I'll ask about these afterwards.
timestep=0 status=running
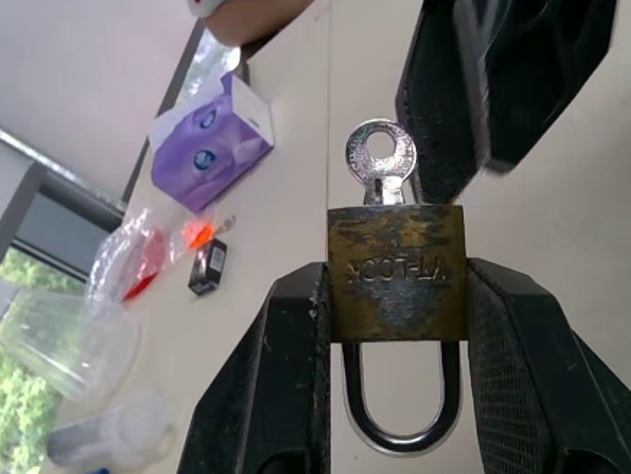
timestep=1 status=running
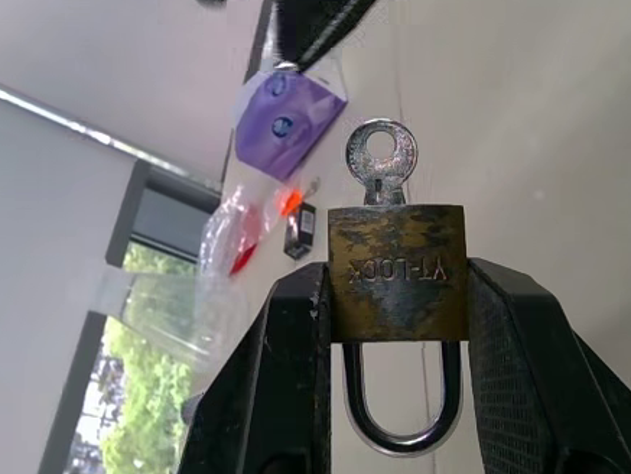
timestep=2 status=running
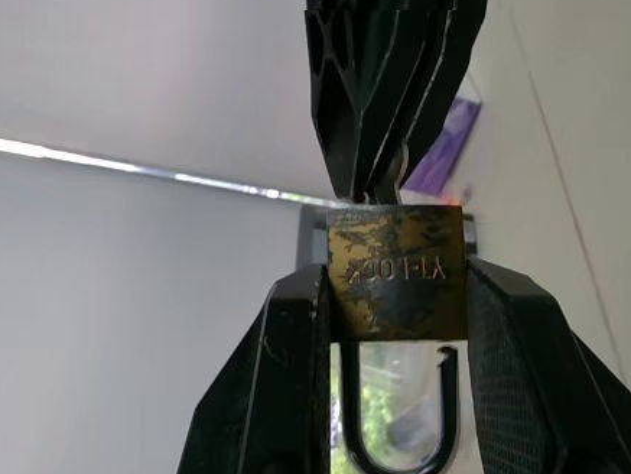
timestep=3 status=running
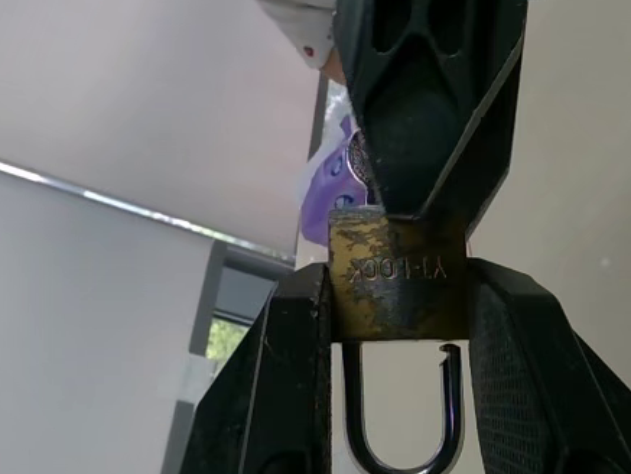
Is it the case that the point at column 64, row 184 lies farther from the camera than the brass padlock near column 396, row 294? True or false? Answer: true
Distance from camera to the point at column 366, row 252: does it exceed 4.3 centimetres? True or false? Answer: true
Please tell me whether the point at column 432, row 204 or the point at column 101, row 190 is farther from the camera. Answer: the point at column 101, row 190
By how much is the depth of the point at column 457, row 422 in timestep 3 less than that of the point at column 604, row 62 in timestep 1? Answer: 13.4 centimetres
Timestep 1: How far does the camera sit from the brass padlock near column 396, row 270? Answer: 9.5 centimetres
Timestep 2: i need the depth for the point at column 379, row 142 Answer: 10.2 centimetres
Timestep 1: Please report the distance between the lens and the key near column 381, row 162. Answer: 10.5 centimetres
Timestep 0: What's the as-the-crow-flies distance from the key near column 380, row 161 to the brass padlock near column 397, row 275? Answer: 2.4 centimetres
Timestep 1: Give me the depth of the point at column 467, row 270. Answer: 9.4 centimetres
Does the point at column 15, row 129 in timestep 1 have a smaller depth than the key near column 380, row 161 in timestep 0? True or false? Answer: false
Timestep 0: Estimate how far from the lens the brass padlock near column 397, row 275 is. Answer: 9.7 centimetres
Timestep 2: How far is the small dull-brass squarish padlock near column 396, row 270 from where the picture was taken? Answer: 9.7 centimetres
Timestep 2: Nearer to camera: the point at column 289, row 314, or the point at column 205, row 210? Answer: the point at column 289, row 314
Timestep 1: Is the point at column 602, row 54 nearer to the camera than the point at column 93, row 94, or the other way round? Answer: the point at column 602, row 54
